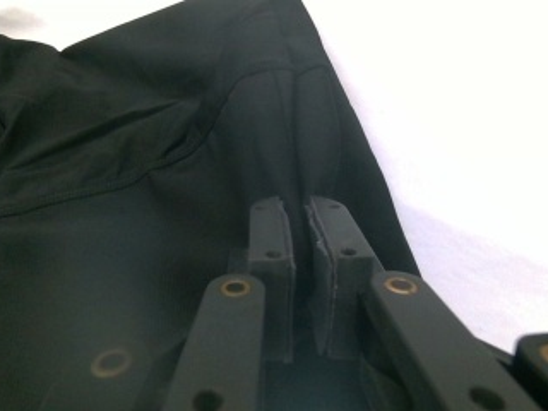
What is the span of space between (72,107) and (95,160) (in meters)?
0.045

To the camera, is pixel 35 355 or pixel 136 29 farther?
pixel 136 29

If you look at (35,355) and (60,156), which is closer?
(35,355)

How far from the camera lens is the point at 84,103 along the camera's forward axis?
0.207 m

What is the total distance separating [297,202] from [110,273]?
0.283 feet

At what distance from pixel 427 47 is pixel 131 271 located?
0.612ft

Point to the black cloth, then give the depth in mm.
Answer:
[156,172], 179 mm

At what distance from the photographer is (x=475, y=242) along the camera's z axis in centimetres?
14.9

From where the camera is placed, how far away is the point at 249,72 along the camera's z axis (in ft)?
0.596

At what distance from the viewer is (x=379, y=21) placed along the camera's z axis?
21.5 cm

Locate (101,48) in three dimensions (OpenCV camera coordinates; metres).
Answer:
(-0.106, -0.096, 0.223)

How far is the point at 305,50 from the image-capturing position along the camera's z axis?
0.187m

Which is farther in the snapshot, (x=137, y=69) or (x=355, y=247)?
(x=137, y=69)

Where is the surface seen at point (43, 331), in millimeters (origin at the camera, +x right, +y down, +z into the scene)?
(-95, 52, 149)

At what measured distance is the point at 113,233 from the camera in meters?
0.166

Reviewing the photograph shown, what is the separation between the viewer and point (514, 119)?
17.0 centimetres

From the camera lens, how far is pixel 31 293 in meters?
0.160

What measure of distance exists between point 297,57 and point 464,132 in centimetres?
8.7
